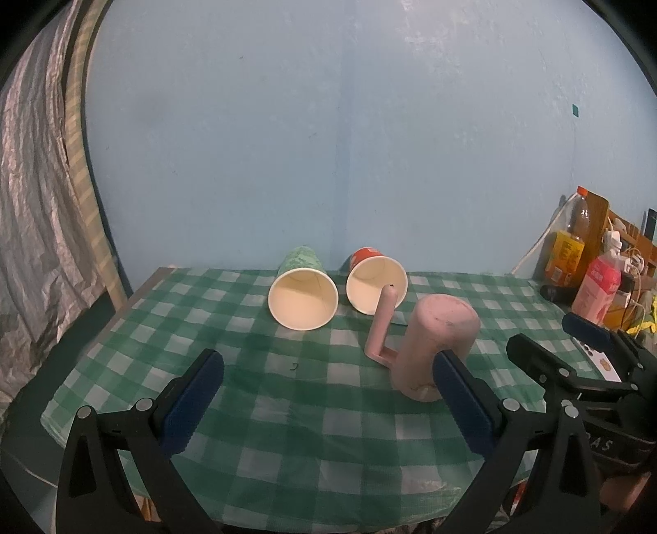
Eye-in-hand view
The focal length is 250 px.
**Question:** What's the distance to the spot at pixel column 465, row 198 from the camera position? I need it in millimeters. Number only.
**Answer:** 406

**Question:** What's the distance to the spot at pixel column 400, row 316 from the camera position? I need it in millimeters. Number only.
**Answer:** 360

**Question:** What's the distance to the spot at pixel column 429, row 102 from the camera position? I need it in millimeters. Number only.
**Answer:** 322

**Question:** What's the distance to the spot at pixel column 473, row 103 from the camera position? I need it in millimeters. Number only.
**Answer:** 312

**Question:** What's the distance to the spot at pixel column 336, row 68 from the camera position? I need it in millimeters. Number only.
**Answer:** 297

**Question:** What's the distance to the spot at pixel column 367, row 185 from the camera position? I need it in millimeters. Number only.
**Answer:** 397

